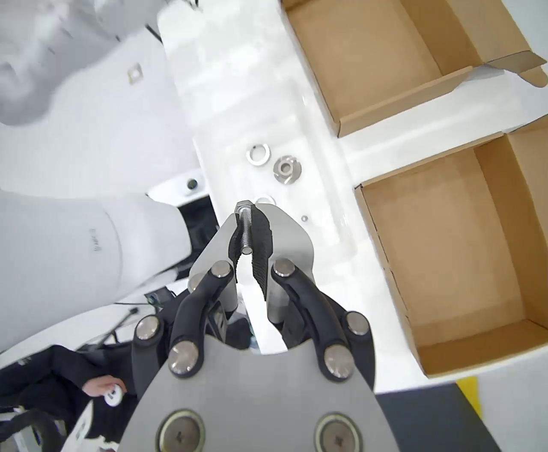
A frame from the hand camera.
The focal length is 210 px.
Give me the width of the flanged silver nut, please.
5.5 cm
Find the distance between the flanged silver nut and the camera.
39.8 cm
